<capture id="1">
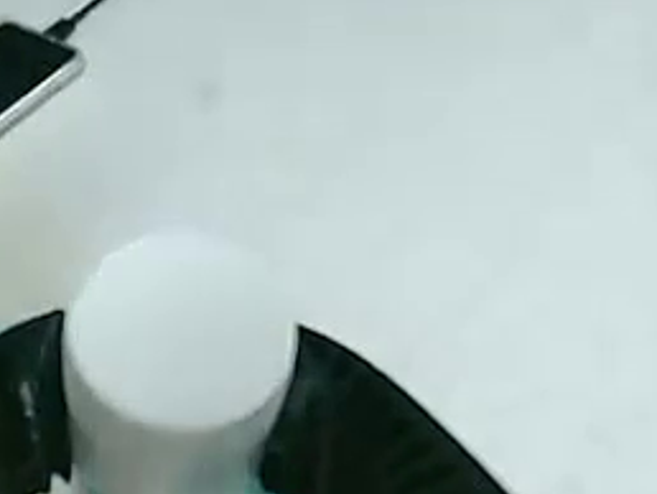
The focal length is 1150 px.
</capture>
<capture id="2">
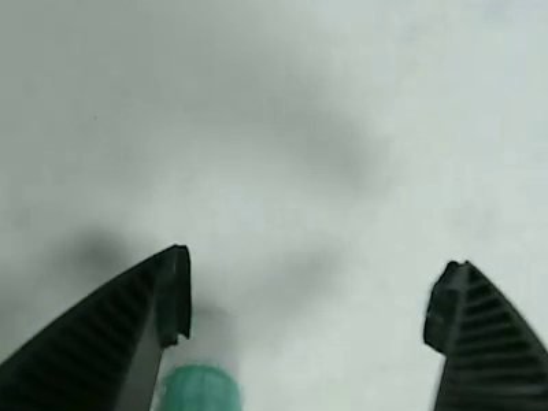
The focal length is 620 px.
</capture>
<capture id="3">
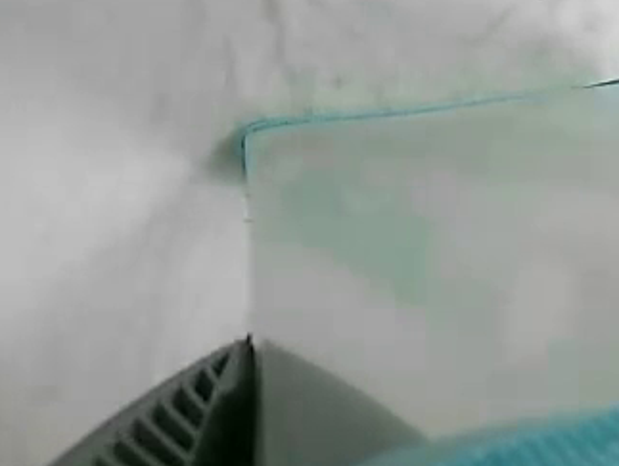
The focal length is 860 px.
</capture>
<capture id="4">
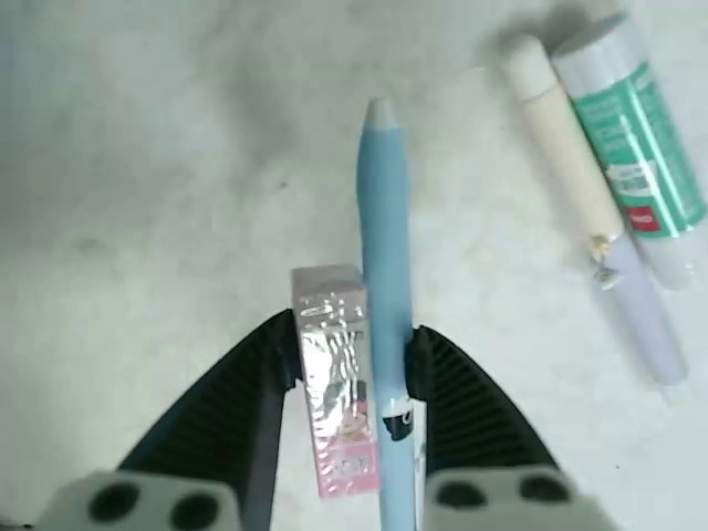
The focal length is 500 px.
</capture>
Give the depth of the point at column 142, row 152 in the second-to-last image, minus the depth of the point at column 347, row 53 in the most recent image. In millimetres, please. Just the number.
126

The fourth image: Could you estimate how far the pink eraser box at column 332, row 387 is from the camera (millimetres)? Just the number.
130

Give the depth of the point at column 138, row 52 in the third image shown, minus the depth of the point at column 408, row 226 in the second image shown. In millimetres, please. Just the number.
109

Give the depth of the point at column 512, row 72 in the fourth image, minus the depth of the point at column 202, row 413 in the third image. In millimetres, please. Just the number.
23

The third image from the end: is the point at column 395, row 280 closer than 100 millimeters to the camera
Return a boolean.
False

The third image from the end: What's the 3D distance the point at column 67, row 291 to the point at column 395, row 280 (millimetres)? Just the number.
82

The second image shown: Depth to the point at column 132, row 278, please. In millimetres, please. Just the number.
121

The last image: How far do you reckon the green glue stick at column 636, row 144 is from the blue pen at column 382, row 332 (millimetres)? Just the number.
91

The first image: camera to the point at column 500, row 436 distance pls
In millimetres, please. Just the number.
366

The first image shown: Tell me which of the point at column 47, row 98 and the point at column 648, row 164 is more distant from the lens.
point at column 47, row 98

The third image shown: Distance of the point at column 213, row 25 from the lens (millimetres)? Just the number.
262

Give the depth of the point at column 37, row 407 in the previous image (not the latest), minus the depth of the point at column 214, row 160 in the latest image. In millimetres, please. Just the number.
119

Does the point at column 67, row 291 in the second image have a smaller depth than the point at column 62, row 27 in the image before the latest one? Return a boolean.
True

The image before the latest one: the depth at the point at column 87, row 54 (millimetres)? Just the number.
263

